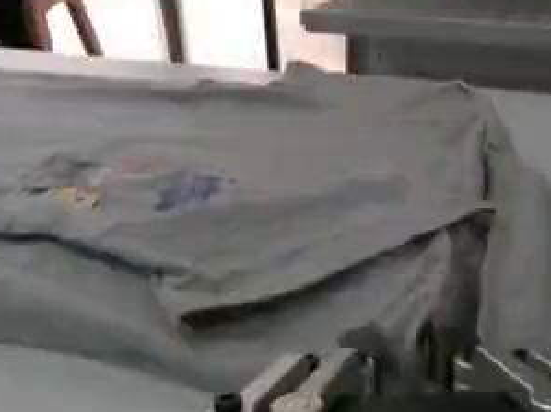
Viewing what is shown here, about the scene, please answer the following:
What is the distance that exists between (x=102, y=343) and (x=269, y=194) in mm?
143

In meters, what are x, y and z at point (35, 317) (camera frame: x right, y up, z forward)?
(-0.105, -0.050, 0.298)

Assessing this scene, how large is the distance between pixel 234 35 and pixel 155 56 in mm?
334

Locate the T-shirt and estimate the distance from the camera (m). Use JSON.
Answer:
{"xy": [168, 210], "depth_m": 0.377}

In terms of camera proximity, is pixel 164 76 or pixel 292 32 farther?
pixel 292 32

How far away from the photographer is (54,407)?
248 mm

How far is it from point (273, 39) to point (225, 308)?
2.849 ft

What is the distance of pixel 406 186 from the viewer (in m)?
0.37

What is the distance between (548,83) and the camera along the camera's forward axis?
4.318ft

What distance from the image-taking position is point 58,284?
0.32 m

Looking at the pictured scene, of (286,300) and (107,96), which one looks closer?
(286,300)

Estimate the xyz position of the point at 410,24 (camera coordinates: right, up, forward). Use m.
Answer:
(0.236, 0.318, 1.050)

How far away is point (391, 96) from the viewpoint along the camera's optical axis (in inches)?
20.56

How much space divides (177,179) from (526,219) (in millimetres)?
222

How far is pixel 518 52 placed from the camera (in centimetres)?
130.9

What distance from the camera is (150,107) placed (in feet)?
1.78

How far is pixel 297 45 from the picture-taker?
5.945 ft

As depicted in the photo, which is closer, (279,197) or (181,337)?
(181,337)
